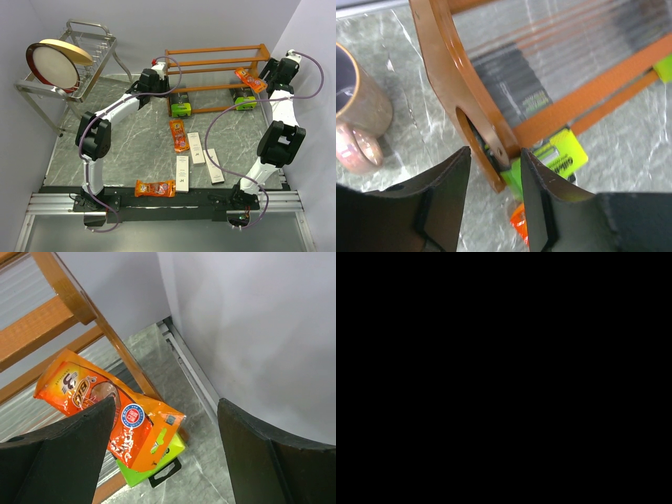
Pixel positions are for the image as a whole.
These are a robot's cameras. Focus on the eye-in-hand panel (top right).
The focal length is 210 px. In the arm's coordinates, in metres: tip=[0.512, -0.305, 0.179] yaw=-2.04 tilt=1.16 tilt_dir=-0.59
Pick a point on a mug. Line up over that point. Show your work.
Mug: pixel (360, 105)
Going straight down, the gripper lands at: (495, 151)
Error right in the picture ≈ -0.116 m
Error up in the picture ≈ 0.045 m
Picture right, in the arm's axes = (cos(yaw), sin(yaw)) = (cos(-2.04), sin(-2.04)) = (-0.452, -0.892)
Picture up, in the arm's axes = (-sin(yaw), cos(yaw)) = (0.892, -0.452)
Move = error right × picture right + error up × picture up = -0.116 × (-0.452, -0.892) + 0.045 × (0.892, -0.452) = (0.093, 0.083) m
Target = tip + move = (0.512, -0.305) + (0.093, 0.083) = (0.605, -0.222) m
Length of the move = √(0.093² + 0.083²) = 0.125 m
Lined up already (within 0.02 m)? 0.125 ≥ 0.02, so no
